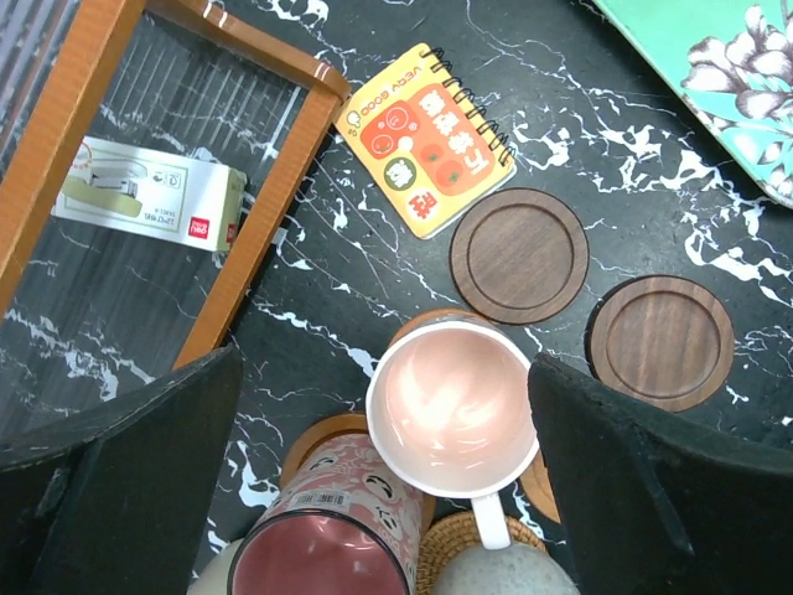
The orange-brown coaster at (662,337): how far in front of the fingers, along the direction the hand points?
101 millimetres
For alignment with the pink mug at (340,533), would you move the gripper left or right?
left
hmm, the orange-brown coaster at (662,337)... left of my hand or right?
right
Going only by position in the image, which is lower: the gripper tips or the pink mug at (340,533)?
the pink mug at (340,533)
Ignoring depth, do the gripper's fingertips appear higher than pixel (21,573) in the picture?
yes
